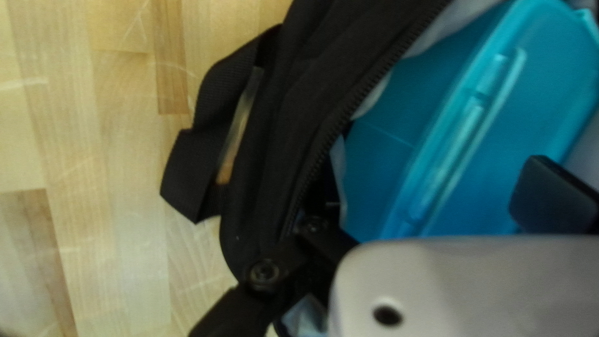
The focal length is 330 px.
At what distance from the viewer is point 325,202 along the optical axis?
0.124m

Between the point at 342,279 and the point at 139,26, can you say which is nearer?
the point at 342,279

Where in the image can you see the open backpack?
(268, 156)

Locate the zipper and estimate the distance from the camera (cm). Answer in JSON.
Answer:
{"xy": [349, 109], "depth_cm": 12.4}

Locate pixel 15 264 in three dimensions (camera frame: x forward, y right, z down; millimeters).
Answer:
(175, -148, 54)

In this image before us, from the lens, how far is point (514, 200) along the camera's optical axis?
156 millimetres

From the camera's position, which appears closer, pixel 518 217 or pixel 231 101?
pixel 518 217

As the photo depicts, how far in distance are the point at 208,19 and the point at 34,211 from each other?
135 mm

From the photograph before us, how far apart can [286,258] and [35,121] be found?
0.138 m

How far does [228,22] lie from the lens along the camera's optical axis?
0.178 metres

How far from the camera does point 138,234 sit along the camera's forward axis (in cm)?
20.1

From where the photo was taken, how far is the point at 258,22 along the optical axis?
185mm

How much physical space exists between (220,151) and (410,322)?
14.9 centimetres

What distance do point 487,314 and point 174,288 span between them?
0.213 m

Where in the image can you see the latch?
(465, 137)

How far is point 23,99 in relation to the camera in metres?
0.149

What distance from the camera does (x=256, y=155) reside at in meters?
0.183

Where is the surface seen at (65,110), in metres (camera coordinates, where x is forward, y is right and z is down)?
(0.158, -0.110, -0.026)

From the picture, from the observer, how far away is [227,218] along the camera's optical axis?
20.0cm

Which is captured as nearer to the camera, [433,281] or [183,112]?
[433,281]
